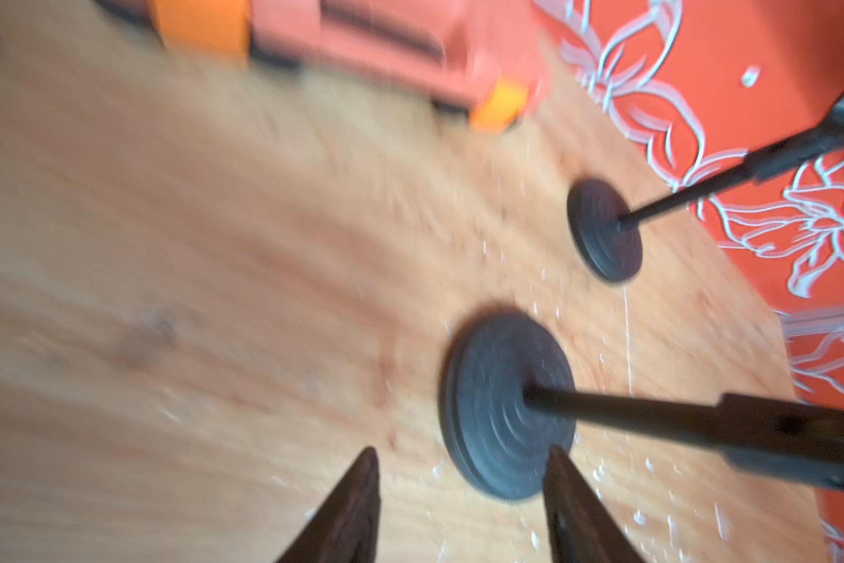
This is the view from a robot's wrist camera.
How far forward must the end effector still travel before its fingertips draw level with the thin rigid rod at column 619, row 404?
~5.8 centimeters.
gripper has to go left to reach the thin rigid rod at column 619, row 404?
No.
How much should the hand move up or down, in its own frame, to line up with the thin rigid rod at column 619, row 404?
Down 4.1 centimeters.
